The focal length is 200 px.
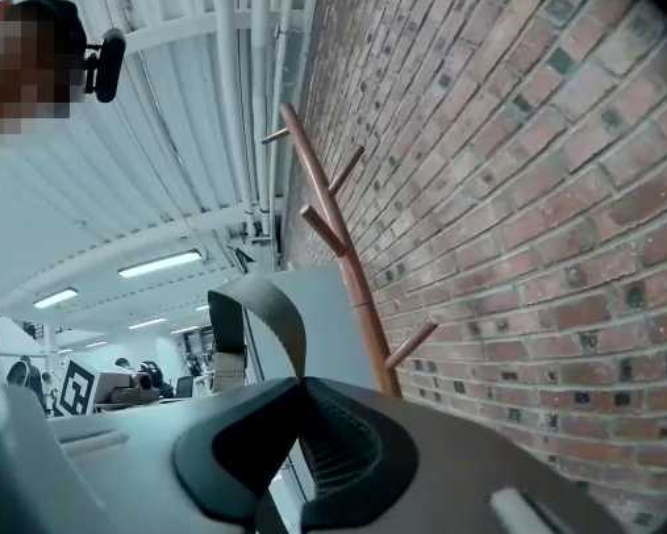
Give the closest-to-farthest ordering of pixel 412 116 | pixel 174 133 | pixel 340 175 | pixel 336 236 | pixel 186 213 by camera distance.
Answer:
1. pixel 336 236
2. pixel 340 175
3. pixel 412 116
4. pixel 174 133
5. pixel 186 213

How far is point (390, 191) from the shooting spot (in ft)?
2.093

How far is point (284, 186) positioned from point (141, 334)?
17.390ft

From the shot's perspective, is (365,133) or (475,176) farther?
(365,133)

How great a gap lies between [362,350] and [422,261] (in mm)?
482

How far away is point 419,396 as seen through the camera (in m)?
0.673

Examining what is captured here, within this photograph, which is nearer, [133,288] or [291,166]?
[291,166]

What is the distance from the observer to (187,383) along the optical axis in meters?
2.309

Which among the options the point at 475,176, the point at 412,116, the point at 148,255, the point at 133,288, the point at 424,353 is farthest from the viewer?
the point at 133,288

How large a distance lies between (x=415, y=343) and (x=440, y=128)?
1.606ft

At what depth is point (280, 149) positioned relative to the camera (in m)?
1.451

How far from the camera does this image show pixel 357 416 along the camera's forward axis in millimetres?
68

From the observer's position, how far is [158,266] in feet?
6.718

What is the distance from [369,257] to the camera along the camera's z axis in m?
0.853

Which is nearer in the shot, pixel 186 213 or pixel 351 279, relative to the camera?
pixel 351 279

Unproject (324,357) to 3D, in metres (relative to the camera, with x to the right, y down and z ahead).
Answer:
(-0.033, 0.376, 0.775)

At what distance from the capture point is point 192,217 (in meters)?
2.108

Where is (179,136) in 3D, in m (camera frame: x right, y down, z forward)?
(-1.228, -1.137, 1.212)

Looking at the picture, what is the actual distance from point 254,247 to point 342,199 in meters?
2.208

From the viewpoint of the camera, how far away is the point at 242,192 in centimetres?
164.2

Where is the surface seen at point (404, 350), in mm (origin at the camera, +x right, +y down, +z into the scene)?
(89, 100, 227)

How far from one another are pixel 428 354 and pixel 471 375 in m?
0.173

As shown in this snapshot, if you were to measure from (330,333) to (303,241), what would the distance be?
1.134 metres
